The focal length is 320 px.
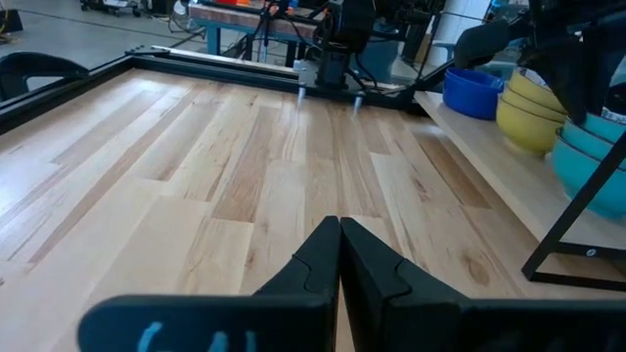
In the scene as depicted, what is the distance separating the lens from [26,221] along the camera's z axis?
235 millimetres

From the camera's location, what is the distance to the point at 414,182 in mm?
388

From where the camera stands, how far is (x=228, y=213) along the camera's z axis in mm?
281

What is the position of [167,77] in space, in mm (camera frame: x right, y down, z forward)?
(-259, -179, 553)

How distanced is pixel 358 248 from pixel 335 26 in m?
0.531

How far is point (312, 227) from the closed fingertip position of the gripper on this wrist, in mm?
179

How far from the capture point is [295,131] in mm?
455

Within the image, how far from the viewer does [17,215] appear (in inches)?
9.38

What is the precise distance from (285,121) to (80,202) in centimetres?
28.2

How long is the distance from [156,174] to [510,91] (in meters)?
0.423

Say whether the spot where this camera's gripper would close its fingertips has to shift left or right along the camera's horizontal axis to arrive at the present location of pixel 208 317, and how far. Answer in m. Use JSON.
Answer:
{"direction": "left", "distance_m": 0.022}

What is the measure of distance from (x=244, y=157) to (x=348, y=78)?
0.364 meters

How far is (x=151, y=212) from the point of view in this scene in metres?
0.266

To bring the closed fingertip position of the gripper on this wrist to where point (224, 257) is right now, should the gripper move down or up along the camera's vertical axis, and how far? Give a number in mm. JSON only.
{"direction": "down", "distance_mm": 40}

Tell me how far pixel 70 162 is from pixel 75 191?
2.00 inches

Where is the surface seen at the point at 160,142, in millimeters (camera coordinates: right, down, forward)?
(-178, -43, 365)

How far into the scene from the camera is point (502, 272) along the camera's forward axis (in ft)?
0.911

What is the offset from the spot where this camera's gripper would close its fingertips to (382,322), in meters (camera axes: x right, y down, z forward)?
(0.004, 0.010, -0.046)

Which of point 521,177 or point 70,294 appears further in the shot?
point 521,177

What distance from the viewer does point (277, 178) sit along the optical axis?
1.123 ft

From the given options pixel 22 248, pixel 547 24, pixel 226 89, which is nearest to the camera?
pixel 22 248

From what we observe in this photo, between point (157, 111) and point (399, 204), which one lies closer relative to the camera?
point (399, 204)

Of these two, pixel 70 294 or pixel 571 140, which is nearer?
pixel 70 294

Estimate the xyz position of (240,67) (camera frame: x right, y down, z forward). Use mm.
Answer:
(-149, -221, 627)

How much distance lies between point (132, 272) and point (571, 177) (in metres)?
0.368

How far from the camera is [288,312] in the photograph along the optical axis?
0.113 ft

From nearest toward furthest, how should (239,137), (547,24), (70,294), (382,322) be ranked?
(382,322) → (70,294) → (547,24) → (239,137)
